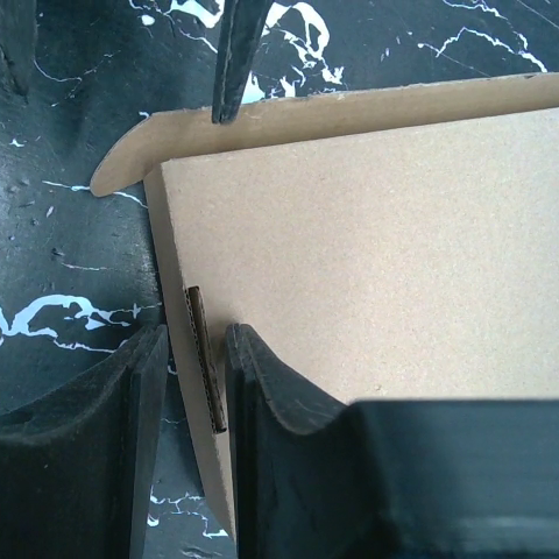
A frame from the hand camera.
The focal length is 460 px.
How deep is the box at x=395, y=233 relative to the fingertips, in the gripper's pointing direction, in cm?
Roughly 3.5 cm ahead of the tips.

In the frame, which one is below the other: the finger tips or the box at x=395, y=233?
The finger tips appear below the box at x=395, y=233 in the frame.

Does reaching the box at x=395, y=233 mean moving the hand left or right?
The box at x=395, y=233? right.

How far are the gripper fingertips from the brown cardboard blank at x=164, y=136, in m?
Around 0.071 m, I'd say.

